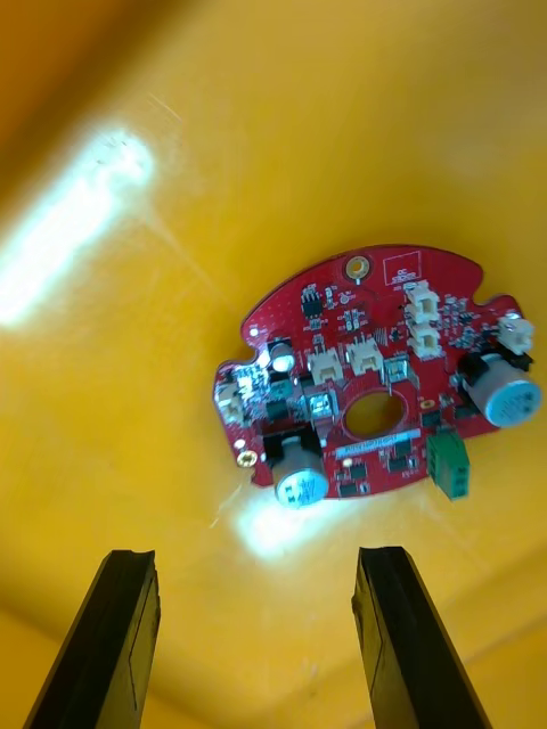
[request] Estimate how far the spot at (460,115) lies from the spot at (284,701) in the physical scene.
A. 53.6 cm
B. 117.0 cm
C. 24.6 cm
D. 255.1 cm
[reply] C. 24.6 cm
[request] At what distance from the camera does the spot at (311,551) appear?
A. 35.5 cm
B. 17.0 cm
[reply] B. 17.0 cm
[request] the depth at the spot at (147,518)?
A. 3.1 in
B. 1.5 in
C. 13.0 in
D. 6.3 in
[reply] D. 6.3 in
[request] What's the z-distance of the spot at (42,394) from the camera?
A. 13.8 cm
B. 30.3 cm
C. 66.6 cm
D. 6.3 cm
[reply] A. 13.8 cm
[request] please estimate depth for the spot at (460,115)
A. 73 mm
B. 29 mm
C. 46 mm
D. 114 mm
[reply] D. 114 mm
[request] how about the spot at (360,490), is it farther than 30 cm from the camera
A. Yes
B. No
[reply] B. No
